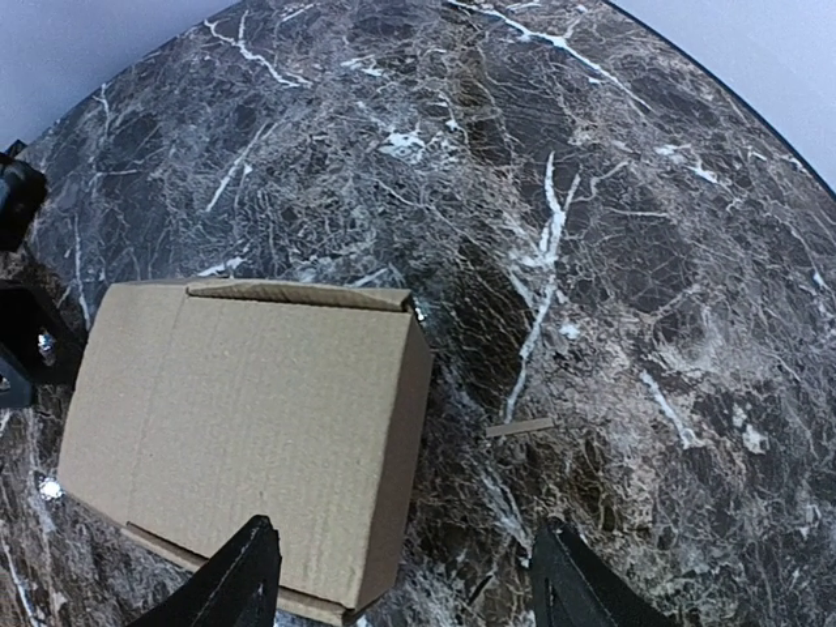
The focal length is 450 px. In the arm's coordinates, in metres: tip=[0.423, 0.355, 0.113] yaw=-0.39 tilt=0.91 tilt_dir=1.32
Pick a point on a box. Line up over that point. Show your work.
Box: pixel (233, 401)
Spot straight below the gripper: (448, 529)
Gap right in the image ≈ -0.072 m
Gap up in the image ≈ 0.045 m
Image right, in the arm's axes = (cos(yaw), sin(yaw)) = (cos(-0.39), sin(-0.39)) = (0.925, -0.380)
Image up, in the arm's axes = (-sin(yaw), cos(yaw)) = (0.380, 0.925)
Move = gap right * image right + gap up * image up = -0.072 * (0.925, -0.380) + 0.045 * (0.380, 0.925) = (-0.049, 0.069) m
New position = tip + move = (0.423, 0.355) + (-0.049, 0.069) = (0.374, 0.424) m
Length of the move = sqrt((-0.049)^2 + 0.069^2) = 0.085 m
Lined up already (within 0.02 m)? 0.085 >= 0.02, so no
